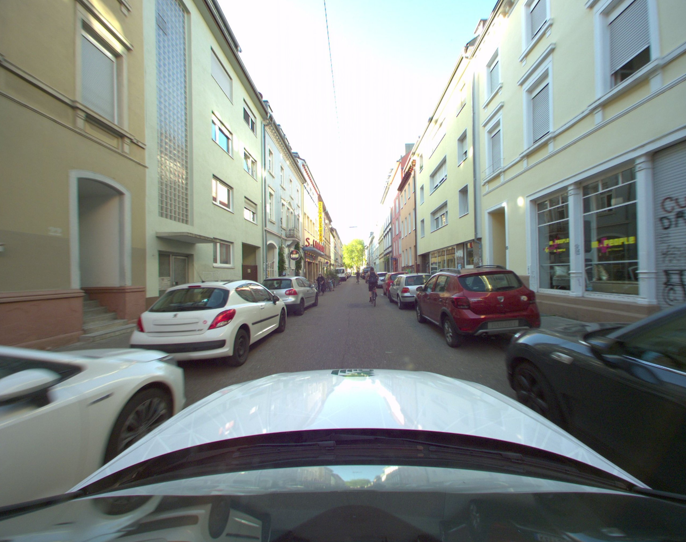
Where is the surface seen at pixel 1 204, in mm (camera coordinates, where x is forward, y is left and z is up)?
(4628, 5896, 1135)

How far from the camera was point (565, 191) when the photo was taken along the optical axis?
7.11 metres

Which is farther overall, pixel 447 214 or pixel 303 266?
pixel 303 266

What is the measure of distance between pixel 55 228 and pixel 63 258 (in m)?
0.61

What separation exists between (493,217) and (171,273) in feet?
42.1

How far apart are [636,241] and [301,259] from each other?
2390 cm

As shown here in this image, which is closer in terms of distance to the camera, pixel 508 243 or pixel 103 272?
pixel 103 272

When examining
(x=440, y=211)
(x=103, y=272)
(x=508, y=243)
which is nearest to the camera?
(x=103, y=272)

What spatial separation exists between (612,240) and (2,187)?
1233 centimetres

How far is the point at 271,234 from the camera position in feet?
63.4

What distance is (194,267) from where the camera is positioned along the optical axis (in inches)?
396

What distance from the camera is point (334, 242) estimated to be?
7648 centimetres

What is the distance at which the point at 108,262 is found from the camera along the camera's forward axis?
7.10m

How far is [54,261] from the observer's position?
5449 millimetres

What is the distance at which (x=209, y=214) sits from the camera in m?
11.2

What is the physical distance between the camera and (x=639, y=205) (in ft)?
17.0

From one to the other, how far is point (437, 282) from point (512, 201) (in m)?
5.74

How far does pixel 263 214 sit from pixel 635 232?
55.5ft

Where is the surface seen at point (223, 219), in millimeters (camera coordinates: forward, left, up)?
(12356, 5594, 2383)

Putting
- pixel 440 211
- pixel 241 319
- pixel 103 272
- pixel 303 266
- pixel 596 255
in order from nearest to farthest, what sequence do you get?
1. pixel 241 319
2. pixel 103 272
3. pixel 596 255
4. pixel 440 211
5. pixel 303 266

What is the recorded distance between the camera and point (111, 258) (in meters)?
7.10

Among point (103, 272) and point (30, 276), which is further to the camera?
point (103, 272)

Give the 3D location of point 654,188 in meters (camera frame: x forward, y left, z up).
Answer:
(5.02, -6.22, 1.62)
